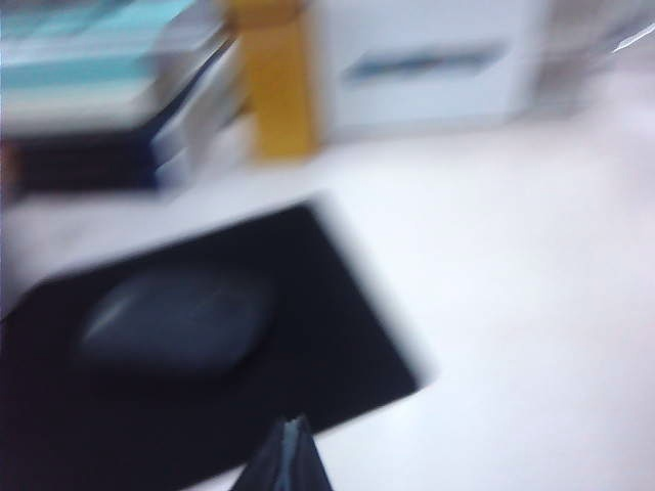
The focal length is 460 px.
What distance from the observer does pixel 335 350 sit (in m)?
0.249

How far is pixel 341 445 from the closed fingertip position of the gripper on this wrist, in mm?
127

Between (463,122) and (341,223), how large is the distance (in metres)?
0.172

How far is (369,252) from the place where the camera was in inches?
12.11

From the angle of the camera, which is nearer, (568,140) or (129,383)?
(129,383)

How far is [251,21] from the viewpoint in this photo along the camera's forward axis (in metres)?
0.334

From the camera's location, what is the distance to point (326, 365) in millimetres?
242

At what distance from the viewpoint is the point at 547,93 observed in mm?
407

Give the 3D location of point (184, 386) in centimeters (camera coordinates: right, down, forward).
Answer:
(-7.7, 7.3, 24.1)

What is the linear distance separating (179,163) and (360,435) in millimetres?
263

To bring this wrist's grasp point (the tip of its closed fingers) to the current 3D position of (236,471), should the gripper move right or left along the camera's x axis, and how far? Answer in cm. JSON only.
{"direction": "left", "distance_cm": 3.3}

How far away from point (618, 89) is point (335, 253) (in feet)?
1.122

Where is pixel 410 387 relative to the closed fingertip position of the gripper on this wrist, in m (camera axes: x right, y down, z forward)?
(0.047, 0.033, 0.133)

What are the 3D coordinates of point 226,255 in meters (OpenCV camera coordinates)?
(-0.073, 0.008, 0.318)

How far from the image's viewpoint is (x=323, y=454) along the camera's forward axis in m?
0.207

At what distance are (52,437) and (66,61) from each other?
0.952 feet

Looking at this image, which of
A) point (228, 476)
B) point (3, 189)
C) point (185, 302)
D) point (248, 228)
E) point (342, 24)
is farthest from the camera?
point (3, 189)

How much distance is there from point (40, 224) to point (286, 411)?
27.3 cm

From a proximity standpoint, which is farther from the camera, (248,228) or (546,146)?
(546,146)

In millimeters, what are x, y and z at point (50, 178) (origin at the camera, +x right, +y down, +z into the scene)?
(-237, -55, 392)

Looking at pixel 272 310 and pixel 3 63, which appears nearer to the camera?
pixel 272 310

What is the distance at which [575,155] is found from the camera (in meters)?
0.369

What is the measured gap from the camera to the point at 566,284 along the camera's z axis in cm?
26.9

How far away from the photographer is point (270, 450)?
3.27 inches

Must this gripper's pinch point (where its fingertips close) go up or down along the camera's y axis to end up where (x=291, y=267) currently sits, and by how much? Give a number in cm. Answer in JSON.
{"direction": "up", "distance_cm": 2.2}

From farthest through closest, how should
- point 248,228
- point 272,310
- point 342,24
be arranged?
point 342,24 → point 248,228 → point 272,310

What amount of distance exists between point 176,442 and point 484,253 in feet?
0.674
